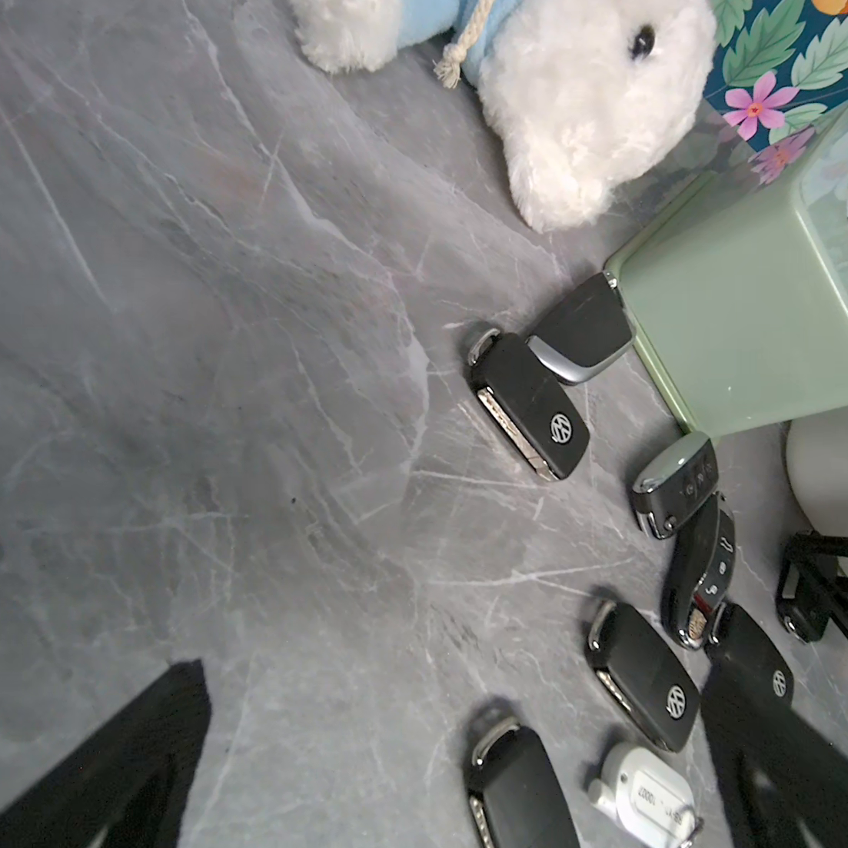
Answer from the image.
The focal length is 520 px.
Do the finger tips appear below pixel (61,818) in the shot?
No.
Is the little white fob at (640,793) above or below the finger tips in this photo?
Below.
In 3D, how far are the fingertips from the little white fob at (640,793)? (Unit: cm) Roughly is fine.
17 centimeters.
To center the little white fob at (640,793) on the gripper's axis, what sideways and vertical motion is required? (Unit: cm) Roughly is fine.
Right by 7 centimeters and down by 15 centimeters.
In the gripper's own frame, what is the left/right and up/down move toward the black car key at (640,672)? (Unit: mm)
Right by 76 millimeters and down by 114 millimeters.
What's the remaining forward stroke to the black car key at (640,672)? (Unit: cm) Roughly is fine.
9 centimeters.
